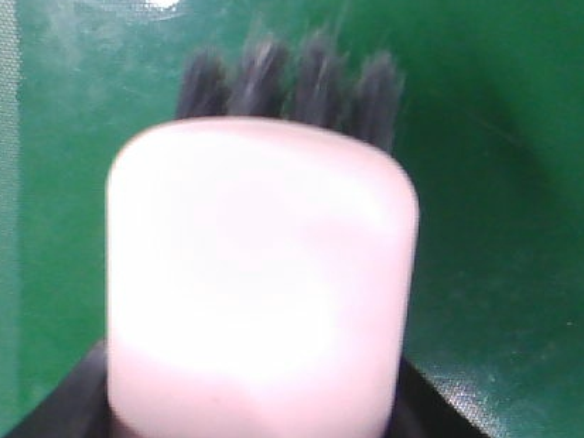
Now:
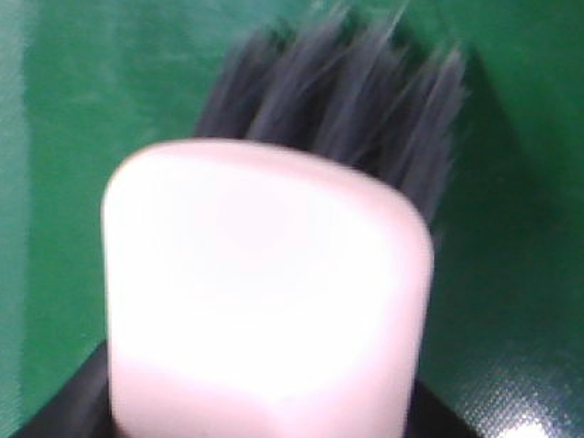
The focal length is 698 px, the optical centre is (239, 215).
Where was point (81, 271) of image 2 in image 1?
[62, 120]
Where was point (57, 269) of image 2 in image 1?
[42, 122]
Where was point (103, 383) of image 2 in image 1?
on the gripper
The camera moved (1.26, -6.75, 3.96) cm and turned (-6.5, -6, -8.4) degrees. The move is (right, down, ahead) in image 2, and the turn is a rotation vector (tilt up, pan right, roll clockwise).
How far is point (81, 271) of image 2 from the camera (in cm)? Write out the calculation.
Same point in image 1: (62, 120)
Lens distortion: small
Corrected for the turn = (62, 120) rotated by (6.5, 6, 8.4) degrees = (156, 21)
Parallax in y = 21 - 271 = -250 px
Pixels from centre = 21 - 215 = -194 px
Depth = (focal length * move down - pixels from centre * move ahead) / parallax = (698 * (-6.75) - (-194) * 3.96) / (-250) = (-4711.5 - (-768.24)) / (-250) = -3943.26 / (-250) = 15.8 cm
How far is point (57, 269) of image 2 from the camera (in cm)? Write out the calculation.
Same point in image 1: (42, 122)
Lens distortion: small
Corrected for the turn = (42, 122) rotated by (6.5, 6, 8.4) degrees = (136, 20)
Parallax in y = 20 - 269 = -249 px
Pixels from centre = 20 - 215 = -195 px
Depth = (focal length * move down - pixels from centre * move ahead) / parallax = (698 * (-6.75) - (-195) * 3.96) / (-249) = (-4711.5 - (-772.2)) / (-249) = -3939.3 / (-249) = 15.8 cm
